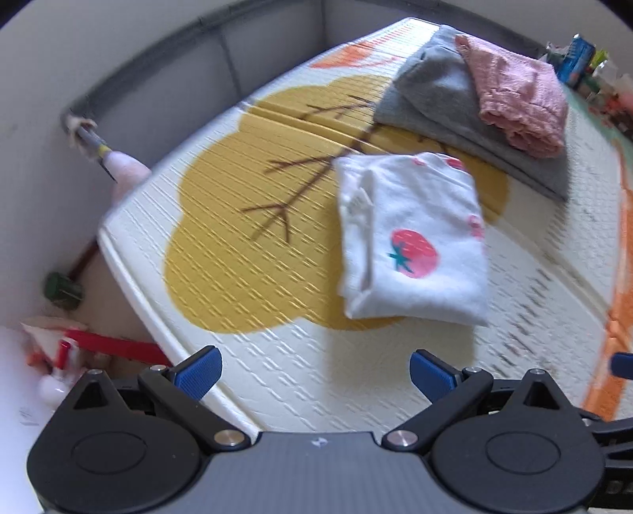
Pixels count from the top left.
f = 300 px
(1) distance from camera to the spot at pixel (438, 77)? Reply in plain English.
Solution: From the lens, the spot at pixel (438, 77) is about 26.2 cm away.
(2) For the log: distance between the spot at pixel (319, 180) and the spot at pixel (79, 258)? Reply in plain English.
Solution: The segment joining the spot at pixel (319, 180) and the spot at pixel (79, 258) has a length of 133.1 cm.
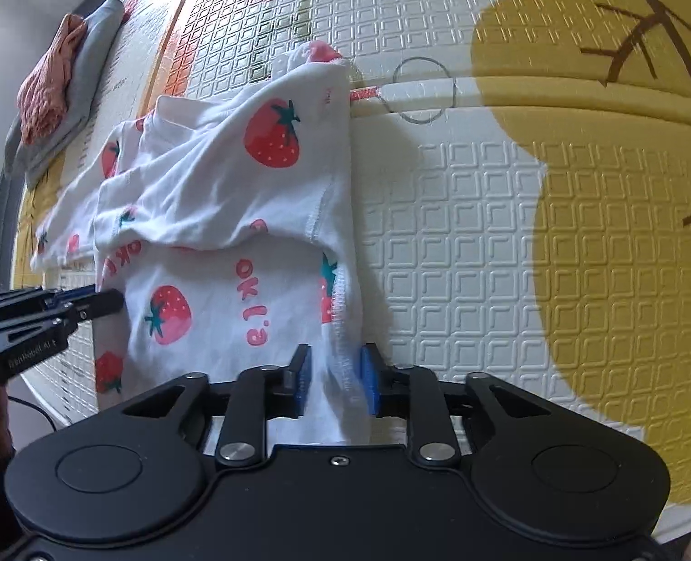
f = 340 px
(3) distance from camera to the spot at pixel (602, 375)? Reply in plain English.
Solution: From the lens, the spot at pixel (602, 375) is about 13.6 cm away.
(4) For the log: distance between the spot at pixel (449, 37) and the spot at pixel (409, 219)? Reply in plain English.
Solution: The segment joining the spot at pixel (449, 37) and the spot at pixel (409, 219) has a length of 13.2 cm.
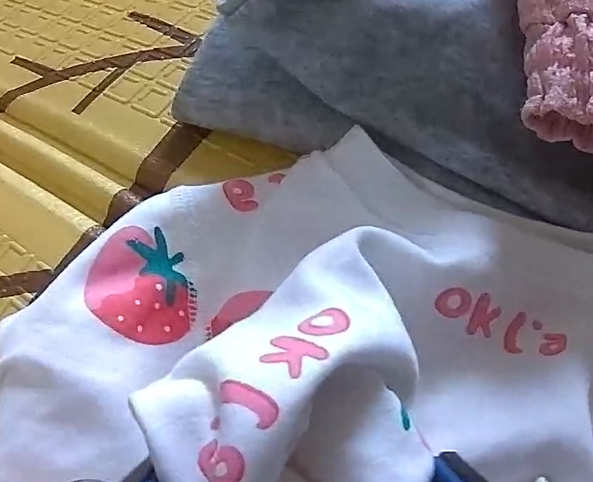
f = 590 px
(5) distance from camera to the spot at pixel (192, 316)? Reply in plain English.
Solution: From the lens, the spot at pixel (192, 316) is about 17.5 cm away.
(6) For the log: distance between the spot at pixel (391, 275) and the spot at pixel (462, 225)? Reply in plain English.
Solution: The segment joining the spot at pixel (391, 275) and the spot at pixel (462, 225) has a length of 3.4 cm.
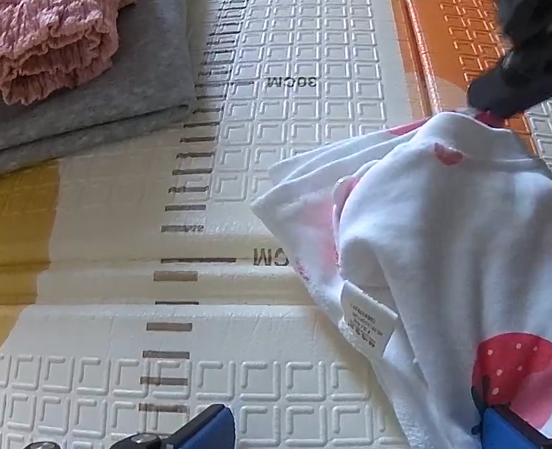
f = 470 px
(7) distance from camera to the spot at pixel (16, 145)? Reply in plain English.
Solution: From the lens, the spot at pixel (16, 145) is about 23.5 cm away.
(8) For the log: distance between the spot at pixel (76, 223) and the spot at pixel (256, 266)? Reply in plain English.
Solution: The segment joining the spot at pixel (76, 223) and the spot at pixel (256, 266) has a length of 9.5 cm.
